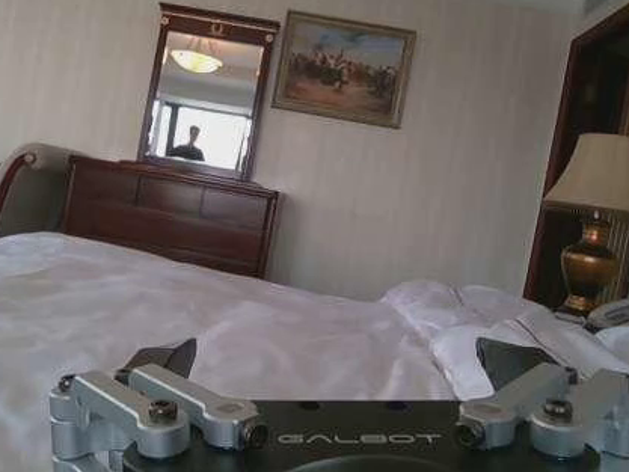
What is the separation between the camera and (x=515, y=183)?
11.910ft

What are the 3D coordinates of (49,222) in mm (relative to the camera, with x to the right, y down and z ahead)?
(-1557, -80, 3436)

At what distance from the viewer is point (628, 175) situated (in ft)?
7.206

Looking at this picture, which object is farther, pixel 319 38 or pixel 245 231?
pixel 319 38

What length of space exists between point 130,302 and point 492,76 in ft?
10.189

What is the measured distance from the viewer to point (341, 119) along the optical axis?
142.81 inches

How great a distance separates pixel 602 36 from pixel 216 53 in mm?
2211

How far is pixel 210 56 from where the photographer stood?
357.3 cm

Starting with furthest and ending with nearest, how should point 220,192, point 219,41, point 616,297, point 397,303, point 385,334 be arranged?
point 219,41 → point 220,192 → point 616,297 → point 397,303 → point 385,334

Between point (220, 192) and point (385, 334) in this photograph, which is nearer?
point (385, 334)

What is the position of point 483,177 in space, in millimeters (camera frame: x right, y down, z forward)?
(1038, -364, 3631)

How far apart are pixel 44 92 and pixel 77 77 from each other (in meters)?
0.233

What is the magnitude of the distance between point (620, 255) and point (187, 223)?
2.094 meters

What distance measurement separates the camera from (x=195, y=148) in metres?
3.616

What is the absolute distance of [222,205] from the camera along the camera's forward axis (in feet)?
10.452

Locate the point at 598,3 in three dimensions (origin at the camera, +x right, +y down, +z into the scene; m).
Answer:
(1.600, -1.314, 3.278)

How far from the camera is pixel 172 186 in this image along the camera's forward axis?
3.185m

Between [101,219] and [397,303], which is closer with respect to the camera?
[397,303]

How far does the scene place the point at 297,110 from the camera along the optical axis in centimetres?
362.5

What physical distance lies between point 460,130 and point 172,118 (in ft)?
5.820

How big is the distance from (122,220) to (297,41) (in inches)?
59.47

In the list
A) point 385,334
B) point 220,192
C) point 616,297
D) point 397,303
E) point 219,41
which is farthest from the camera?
point 219,41

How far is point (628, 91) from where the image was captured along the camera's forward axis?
2.707 meters
